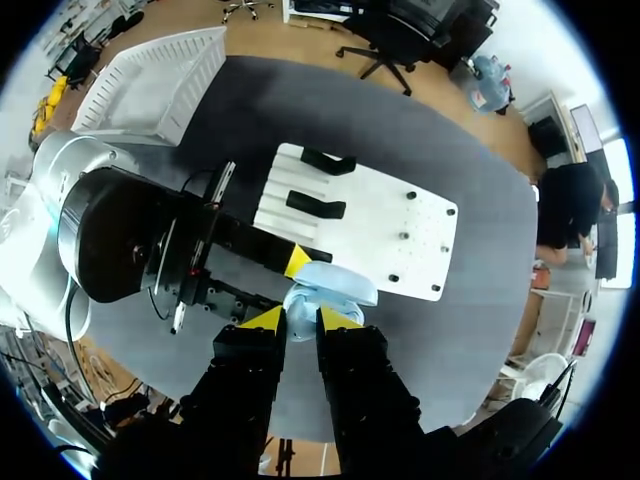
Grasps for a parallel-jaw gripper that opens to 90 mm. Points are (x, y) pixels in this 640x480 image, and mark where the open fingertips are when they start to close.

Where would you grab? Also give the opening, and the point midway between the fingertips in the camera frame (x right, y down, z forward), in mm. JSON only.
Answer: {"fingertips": [[309, 224], [318, 192]], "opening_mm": 42, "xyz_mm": [7, -31, 262]}

